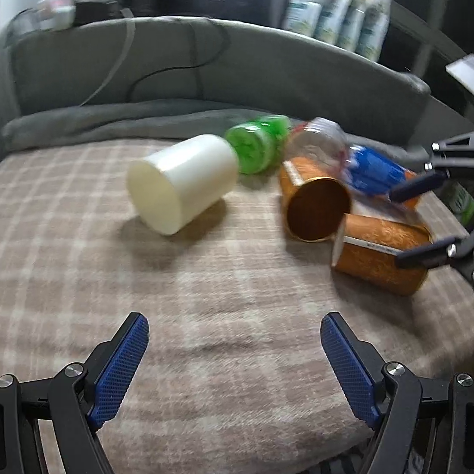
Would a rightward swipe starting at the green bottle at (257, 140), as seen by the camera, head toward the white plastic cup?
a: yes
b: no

b

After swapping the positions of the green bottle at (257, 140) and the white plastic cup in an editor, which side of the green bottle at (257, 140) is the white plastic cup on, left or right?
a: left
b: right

b

